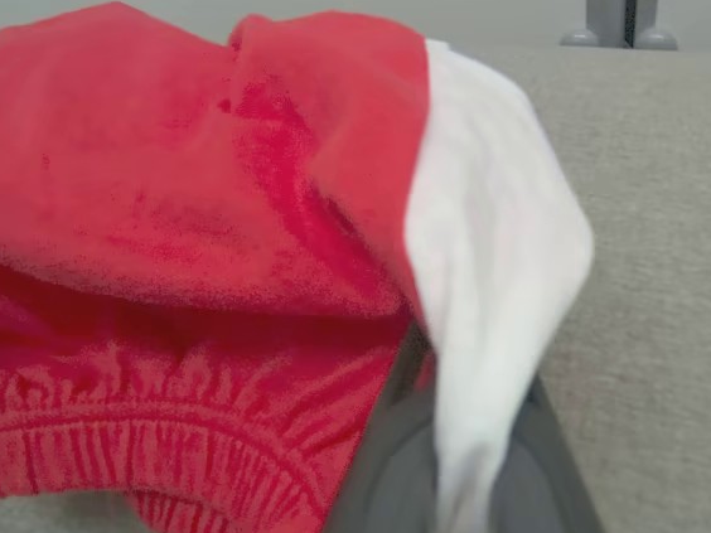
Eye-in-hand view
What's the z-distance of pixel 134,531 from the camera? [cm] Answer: Looks like 15 cm.
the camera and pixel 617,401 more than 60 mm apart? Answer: Yes
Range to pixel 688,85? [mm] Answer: Somewhere near 250 mm.
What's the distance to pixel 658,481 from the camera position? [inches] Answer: It's about 5 in away.
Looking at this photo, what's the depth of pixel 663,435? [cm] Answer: 13 cm.
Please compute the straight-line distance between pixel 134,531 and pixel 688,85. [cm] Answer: Approximately 26 cm.
